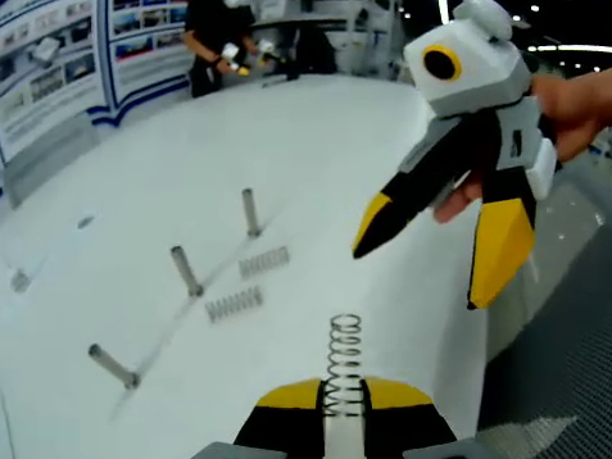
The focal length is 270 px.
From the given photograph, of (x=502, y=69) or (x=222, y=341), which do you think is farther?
(x=222, y=341)

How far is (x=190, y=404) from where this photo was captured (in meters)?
0.17

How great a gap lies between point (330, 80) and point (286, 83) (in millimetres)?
270

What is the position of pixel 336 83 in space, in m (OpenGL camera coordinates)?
(0.137, 0.746, -1.244)

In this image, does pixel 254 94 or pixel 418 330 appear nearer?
pixel 418 330

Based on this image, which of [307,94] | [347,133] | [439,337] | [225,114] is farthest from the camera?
[307,94]

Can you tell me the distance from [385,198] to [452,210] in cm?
5.8

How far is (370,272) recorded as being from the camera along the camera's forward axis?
26.5 cm

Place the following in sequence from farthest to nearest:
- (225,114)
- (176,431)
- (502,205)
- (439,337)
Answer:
(225,114)
(439,337)
(176,431)
(502,205)

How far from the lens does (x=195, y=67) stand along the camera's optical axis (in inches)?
49.62

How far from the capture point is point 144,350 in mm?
200

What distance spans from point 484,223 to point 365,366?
145mm

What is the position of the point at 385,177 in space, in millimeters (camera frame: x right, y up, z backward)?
(127, 86, -421)

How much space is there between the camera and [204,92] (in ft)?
4.32

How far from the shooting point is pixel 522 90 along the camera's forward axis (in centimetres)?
11.5

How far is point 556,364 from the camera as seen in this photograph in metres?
0.13

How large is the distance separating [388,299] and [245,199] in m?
0.18

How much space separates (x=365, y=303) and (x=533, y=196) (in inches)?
6.83

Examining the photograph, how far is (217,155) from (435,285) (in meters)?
0.46

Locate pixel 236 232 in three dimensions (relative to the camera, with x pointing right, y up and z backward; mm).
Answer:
(-84, -3, -322)

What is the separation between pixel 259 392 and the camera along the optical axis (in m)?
0.17

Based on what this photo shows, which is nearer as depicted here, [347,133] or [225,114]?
[347,133]

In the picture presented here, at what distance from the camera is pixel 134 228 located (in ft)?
1.12
